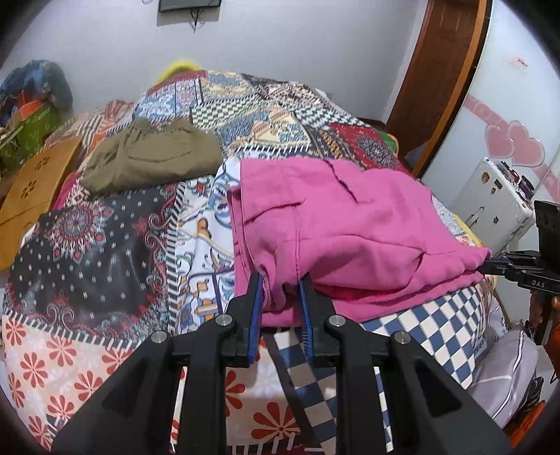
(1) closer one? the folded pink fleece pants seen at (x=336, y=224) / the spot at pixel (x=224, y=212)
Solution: the folded pink fleece pants seen at (x=336, y=224)
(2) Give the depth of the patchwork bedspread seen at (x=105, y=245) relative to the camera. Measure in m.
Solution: ~0.180 metres
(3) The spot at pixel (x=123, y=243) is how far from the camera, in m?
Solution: ~0.192 metres
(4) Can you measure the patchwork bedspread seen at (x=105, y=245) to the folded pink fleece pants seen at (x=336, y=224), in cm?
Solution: ~23.6 centimetres
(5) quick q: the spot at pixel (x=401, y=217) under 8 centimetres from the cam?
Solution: no
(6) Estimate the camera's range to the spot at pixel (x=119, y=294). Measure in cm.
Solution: ~16.4 centimetres
